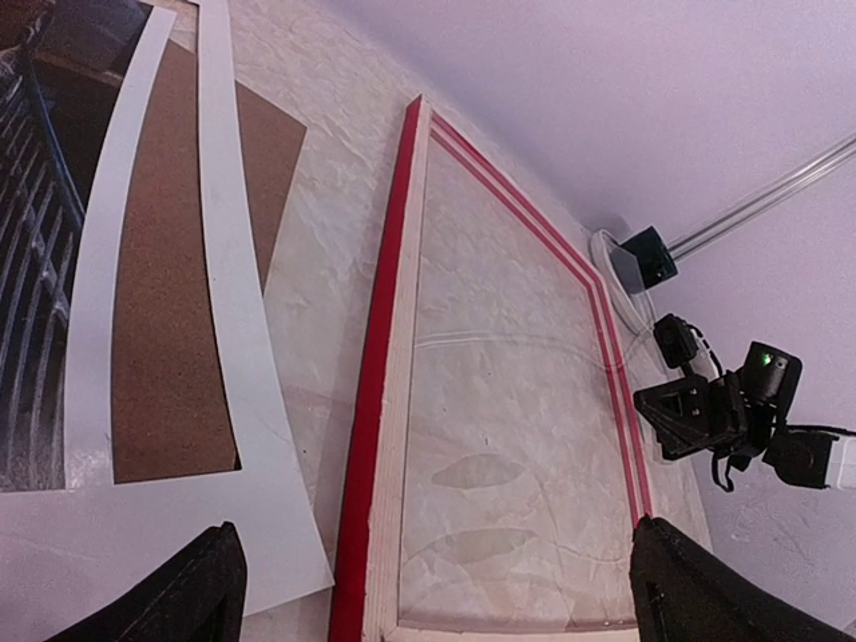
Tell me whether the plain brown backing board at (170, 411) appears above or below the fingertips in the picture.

Above

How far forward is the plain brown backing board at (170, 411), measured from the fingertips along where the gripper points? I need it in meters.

About 0.053 meters

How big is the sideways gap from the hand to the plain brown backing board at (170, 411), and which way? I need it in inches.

3.5 inches to the left

